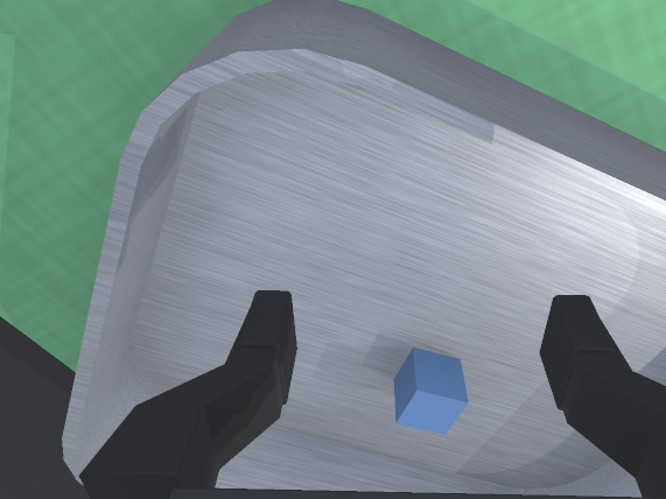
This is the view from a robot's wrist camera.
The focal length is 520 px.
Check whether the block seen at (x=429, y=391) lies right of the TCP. yes
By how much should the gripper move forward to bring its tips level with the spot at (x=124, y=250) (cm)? About 2.3 centimeters along the axis.
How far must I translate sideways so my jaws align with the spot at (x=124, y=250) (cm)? It comes to 8.4 centimeters left.
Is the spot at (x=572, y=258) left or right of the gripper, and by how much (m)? 0.071 meters right, more or less.
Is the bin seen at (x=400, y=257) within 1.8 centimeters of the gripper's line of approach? no
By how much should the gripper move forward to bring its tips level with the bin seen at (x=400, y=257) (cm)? I'd say 7.9 centimeters.
